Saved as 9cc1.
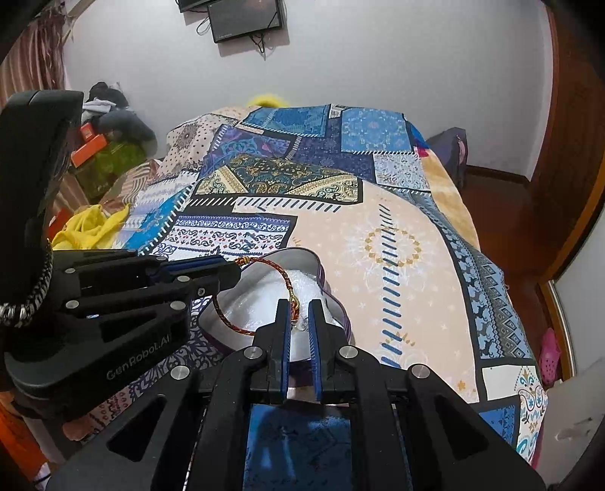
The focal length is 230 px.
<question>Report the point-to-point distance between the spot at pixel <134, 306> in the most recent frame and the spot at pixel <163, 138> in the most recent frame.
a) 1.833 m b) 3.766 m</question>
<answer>a) 1.833 m</answer>
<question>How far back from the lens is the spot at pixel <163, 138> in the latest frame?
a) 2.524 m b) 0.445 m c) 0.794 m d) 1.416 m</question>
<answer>d) 1.416 m</answer>
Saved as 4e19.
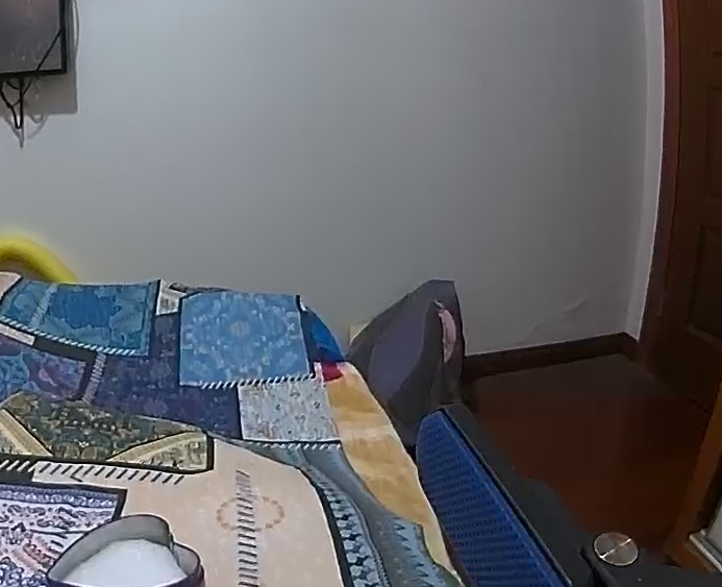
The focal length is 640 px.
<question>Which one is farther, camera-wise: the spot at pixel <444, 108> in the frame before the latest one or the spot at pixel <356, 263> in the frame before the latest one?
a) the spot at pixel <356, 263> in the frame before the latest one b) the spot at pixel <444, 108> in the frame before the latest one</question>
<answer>b) the spot at pixel <444, 108> in the frame before the latest one</answer>
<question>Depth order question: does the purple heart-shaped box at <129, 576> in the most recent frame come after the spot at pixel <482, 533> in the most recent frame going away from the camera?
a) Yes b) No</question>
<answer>a) Yes</answer>
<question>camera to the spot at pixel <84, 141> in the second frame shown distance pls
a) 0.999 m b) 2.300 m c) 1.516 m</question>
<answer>c) 1.516 m</answer>
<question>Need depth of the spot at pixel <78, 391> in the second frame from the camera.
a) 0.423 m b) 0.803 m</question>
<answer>b) 0.803 m</answer>
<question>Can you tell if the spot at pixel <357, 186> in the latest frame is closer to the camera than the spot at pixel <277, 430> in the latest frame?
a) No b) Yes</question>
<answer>a) No</answer>
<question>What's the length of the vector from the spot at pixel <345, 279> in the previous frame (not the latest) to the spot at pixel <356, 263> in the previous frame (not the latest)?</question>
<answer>0.021 m</answer>
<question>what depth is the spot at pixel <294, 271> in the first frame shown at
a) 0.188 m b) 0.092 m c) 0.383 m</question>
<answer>a) 0.188 m</answer>
